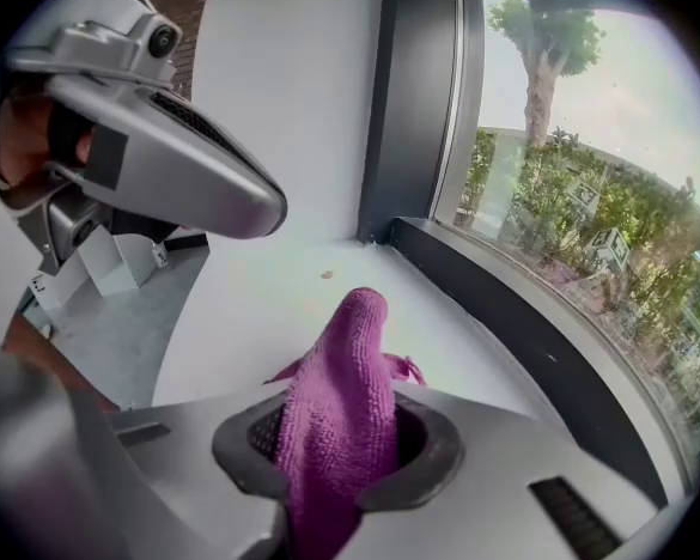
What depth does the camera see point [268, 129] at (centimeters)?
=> 19.0cm.
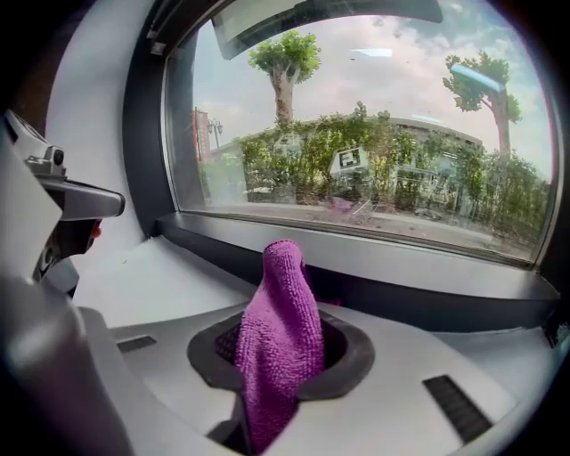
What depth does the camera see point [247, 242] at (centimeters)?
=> 14.9cm.
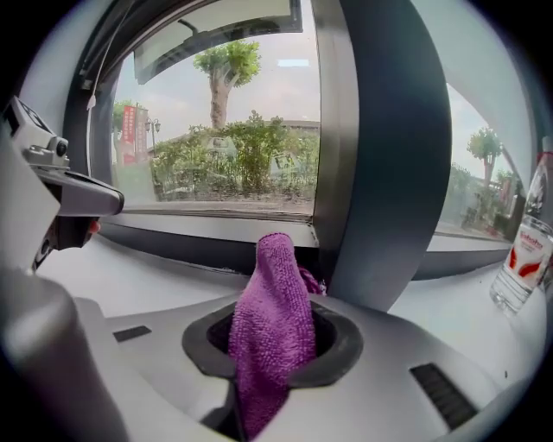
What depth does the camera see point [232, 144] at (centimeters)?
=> 18.7cm.
